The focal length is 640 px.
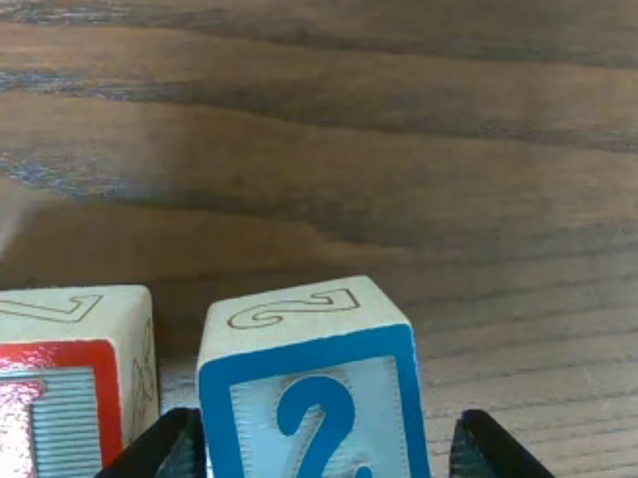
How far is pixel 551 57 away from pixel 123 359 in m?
0.09

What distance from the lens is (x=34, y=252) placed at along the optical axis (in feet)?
0.35

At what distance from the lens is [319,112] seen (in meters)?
0.11

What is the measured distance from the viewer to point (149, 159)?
4.24 inches

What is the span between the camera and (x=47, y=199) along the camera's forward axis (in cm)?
10.7

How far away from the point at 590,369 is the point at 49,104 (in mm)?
110

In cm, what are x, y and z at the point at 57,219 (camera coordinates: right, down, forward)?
(-4.4, -0.3, 10.8)

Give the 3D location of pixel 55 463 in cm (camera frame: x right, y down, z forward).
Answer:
(-3.4, 2.9, 8.3)

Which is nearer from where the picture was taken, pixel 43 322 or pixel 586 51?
pixel 43 322

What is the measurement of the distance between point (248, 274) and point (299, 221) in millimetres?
13

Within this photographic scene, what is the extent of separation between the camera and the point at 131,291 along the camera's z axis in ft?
0.34

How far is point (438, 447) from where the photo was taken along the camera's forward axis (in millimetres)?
122

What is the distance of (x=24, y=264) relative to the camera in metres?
0.11

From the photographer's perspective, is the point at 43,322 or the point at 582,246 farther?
the point at 582,246

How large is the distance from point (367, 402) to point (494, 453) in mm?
17

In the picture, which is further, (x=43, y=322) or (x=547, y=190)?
(x=547, y=190)

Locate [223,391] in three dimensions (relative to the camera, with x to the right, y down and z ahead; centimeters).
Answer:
(-1.2, 1.9, 7.9)

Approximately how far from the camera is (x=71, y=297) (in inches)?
4.04

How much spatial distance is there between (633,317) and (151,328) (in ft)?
0.30

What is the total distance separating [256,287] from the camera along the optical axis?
113 mm

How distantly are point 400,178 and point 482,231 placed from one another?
18 millimetres
